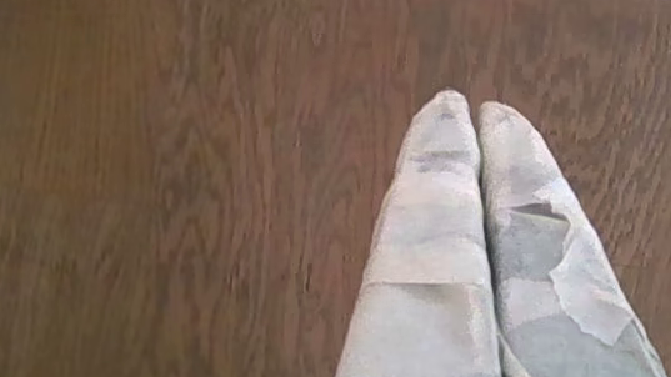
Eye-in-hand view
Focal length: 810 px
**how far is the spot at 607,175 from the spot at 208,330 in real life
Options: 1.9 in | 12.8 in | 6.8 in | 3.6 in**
12.8 in

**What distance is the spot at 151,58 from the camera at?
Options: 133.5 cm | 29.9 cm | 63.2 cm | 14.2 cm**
63.2 cm

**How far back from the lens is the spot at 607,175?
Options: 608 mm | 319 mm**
608 mm

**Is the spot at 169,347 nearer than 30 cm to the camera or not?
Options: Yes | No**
No

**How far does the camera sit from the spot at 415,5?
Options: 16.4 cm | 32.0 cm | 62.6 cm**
62.6 cm

